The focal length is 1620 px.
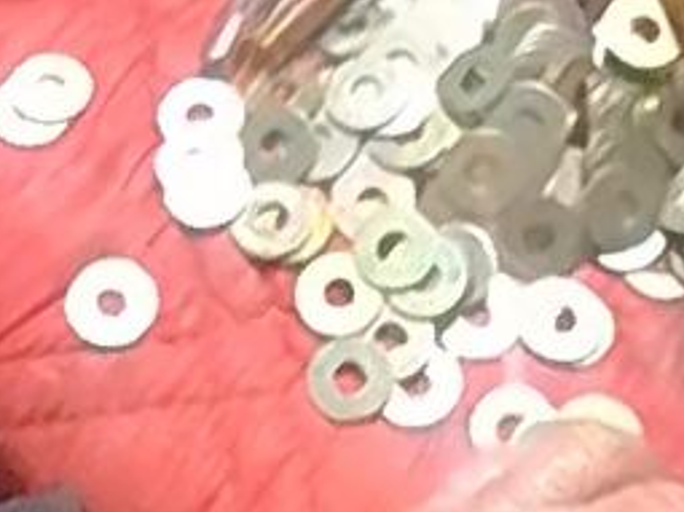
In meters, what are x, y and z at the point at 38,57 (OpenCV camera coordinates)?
(-0.082, -0.054, 0.438)

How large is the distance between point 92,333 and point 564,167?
0.129m

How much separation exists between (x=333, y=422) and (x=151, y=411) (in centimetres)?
4.6

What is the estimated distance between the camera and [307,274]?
419 millimetres

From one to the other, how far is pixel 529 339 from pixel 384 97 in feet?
0.247

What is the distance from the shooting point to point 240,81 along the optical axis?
0.442m

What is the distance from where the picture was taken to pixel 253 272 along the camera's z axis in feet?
1.380

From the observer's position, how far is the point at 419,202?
42.4 centimetres

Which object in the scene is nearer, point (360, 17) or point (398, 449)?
point (398, 449)

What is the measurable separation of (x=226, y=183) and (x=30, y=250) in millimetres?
54

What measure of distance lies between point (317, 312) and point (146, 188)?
0.056 metres

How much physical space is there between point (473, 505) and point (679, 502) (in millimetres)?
45

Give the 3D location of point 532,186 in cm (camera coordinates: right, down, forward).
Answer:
(4.9, -1.8, 42.2)

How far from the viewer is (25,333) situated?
16.17 inches

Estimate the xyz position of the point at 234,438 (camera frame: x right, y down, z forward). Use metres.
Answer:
(-0.027, 0.045, 0.406)

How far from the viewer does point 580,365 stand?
41.7cm

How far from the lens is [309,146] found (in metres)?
0.431

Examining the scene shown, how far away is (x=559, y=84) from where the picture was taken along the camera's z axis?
16.83 inches

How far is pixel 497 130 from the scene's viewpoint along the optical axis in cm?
42.1
